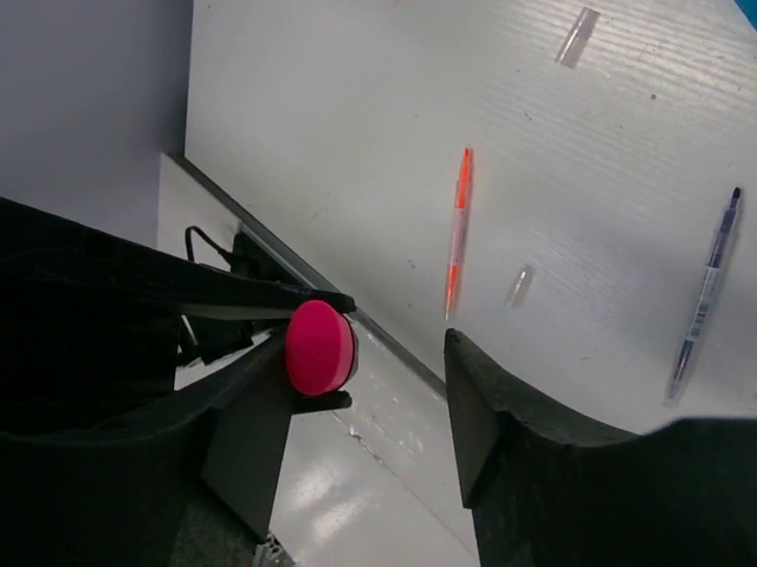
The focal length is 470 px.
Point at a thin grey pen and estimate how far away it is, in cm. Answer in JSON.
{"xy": [679, 378], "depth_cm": 29.8}
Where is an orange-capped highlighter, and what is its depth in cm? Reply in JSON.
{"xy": [466, 165], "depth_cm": 35.6}
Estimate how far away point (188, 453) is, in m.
0.068
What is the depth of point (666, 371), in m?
0.303
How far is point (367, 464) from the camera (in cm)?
55.1
